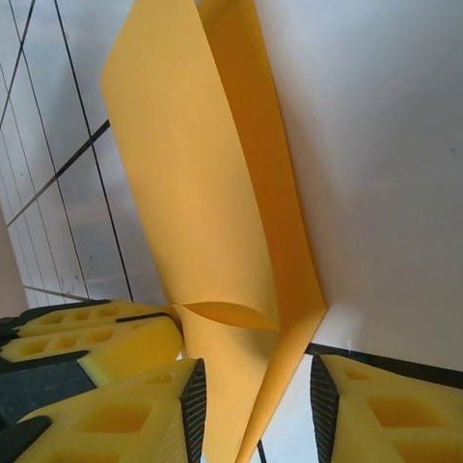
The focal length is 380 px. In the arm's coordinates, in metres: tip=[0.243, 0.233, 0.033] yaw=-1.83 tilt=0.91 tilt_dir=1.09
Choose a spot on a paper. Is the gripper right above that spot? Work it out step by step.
Paper: pixel (203, 193)
Where the gripper would land: (293, 357)
Gap right in the image ≈ -0.037 m
Gap up in the image ≈ 0.039 m
Image right, in the arm's axes = (cos(yaw), sin(yaw)) = (cos(-1.83), sin(-1.83)) = (-0.256, -0.967)
Image up, in the arm's axes = (-sin(yaw), cos(yaw)) = (0.967, -0.256)
Move = gap right × image right + gap up × image up = -0.037 × (-0.256, -0.967) + 0.039 × (0.967, -0.256) = (0.047, 0.026) m
New position = tip + move = (0.243, 0.233) + (0.047, 0.026) = (0.290, 0.259) m
Distance to move = √(0.047² + 0.026²) = 0.054 m
Lined up (within 0.02 m)? 0.054 ≥ 0.02, so no
